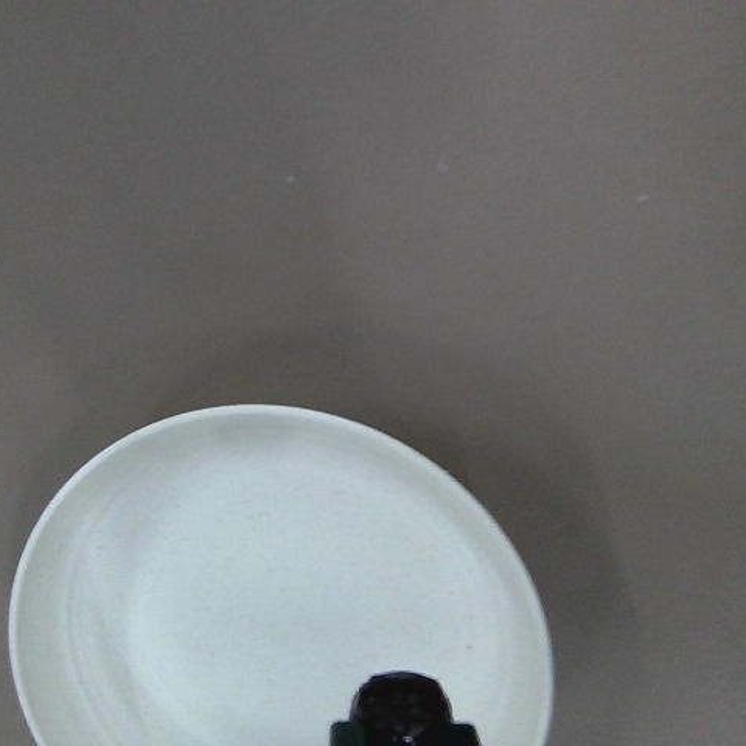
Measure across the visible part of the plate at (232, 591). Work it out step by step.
Physical size ≈ 18.6 cm
Edge pixels: (16, 575), (529, 575)
Apparent size = 529 - 16 = 513 px
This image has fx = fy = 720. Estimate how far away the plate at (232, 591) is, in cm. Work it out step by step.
Distance = focal length * physical size / apparent size = 720 * 18.6 / 513 = 26.1 cm
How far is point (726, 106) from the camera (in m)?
0.23
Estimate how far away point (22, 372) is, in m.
0.27
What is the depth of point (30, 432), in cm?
27.2
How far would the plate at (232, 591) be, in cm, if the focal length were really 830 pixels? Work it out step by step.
Distance = focal length * physical size / apparent size = 830 * 18.6 / 513 = 30.1 cm
